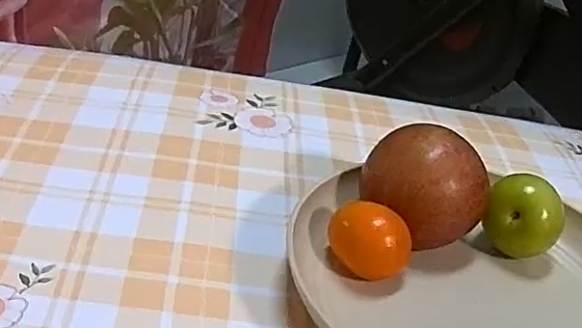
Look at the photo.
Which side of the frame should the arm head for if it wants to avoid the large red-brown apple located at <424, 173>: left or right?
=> Left.
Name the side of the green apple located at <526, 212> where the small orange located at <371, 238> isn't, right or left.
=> Right.
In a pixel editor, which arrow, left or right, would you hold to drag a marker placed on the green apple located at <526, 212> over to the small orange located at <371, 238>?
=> Left.
